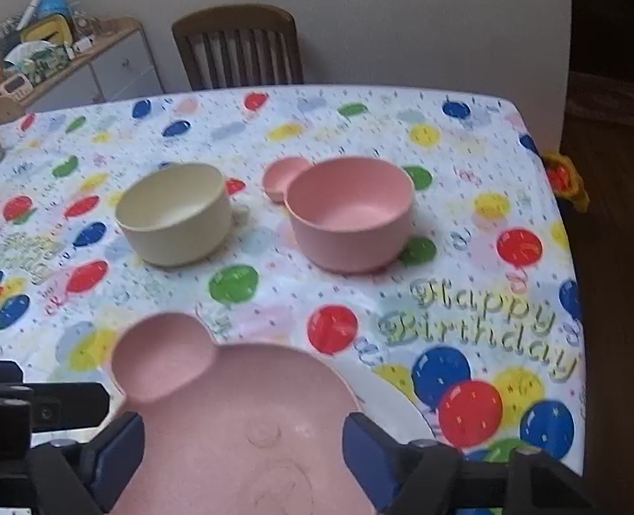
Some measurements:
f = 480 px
Q1. Next: the white plate at column 396, row 412 or the point at column 557, row 63, which is closer to the camera?
A1. the white plate at column 396, row 412

Q2. Need depth of the point at column 388, row 247 from the camera.
A2. 385 millimetres

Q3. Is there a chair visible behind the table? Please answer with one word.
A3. Yes

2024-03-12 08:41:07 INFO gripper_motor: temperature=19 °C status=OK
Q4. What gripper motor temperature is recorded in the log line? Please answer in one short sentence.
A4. The recorded gripper motor temperature is 19 °C.

Q5. What distance is the point at column 594, row 27 from the camera at?
A5. 2266 millimetres

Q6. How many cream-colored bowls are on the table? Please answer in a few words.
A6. One cream-colored bowl.

Q7. what depth is the pink bear-shaped plate at column 242, row 438 at
A7. 271 millimetres

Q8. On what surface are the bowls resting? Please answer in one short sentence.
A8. The bowls are resting on a table covered with a festive, balloon-patterned tablecloth.

